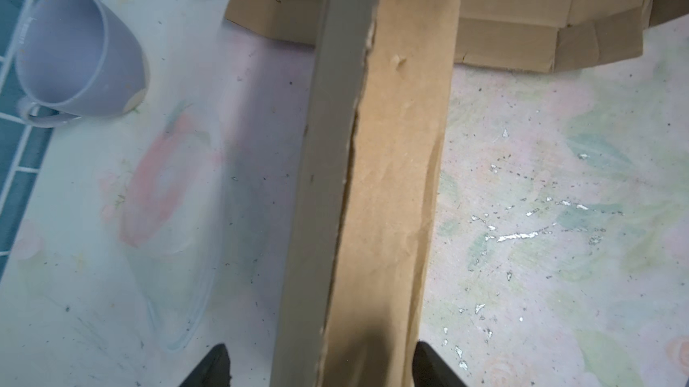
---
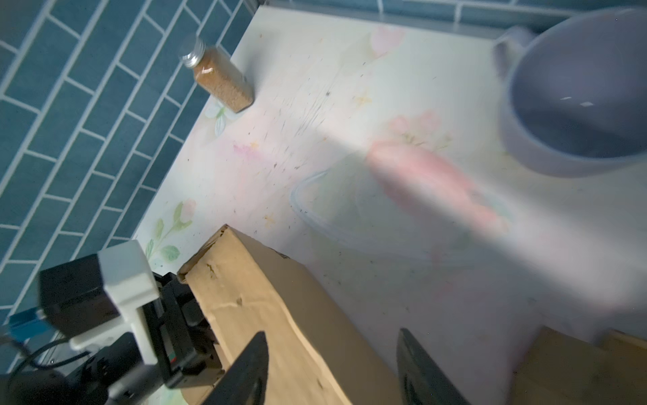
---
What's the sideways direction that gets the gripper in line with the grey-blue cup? right
